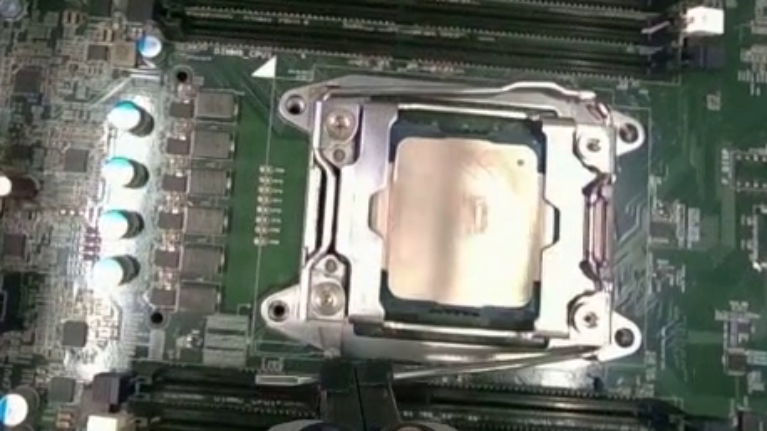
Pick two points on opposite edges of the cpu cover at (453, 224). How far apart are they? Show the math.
Physical size ≈ 7.8 cm
Opposite edges: (448, 373), (458, 83)
Apparent size = √((458 - 448)² + (373 - 83)²) = 290 px
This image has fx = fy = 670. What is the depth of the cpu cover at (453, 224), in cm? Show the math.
Depth = focal length · physical size / apparent size = 670 · 7.8 / 290 = 18.0 cm
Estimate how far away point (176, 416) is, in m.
0.17
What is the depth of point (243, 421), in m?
0.17
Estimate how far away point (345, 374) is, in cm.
14.9
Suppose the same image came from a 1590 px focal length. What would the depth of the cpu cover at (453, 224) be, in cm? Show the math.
Depth = focal length · physical size / apparent size = 1590 · 7.8 / 290 = 42.8 cm
